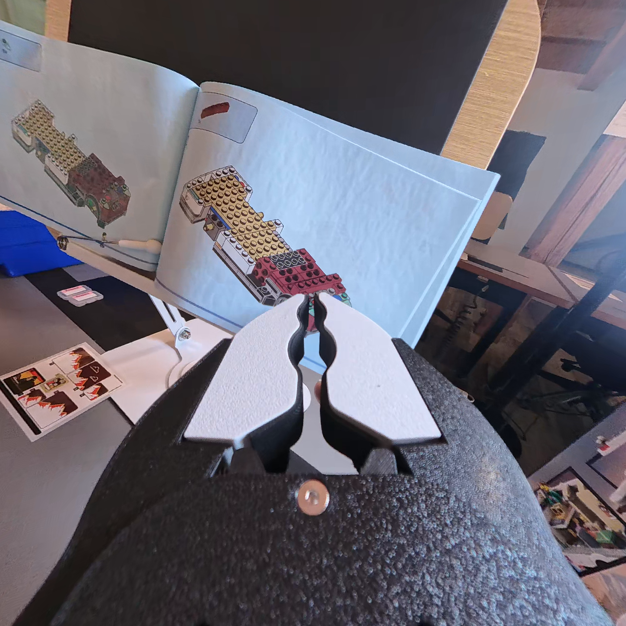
Question: I'd like the distance from the camera to pixel [470, 62]. Roughly is fine.
Answer: 13 centimeters.

Question: Where along the depth axis is pixel [281, 218], counting from the camera? Roughly is fine.
Answer: 15 centimeters.

Question: Depth-wise, pixel [9, 328] or pixel [286, 292]: which comes first?
Answer: Pixel [286, 292].

Question: Please tell me the depth of pixel [417, 107] as seen from the camera. Roughly is fine.
Answer: 14 centimeters.

Question: Depth to pixel [288, 282], please. Roughly is fine.
Answer: 16 centimeters.

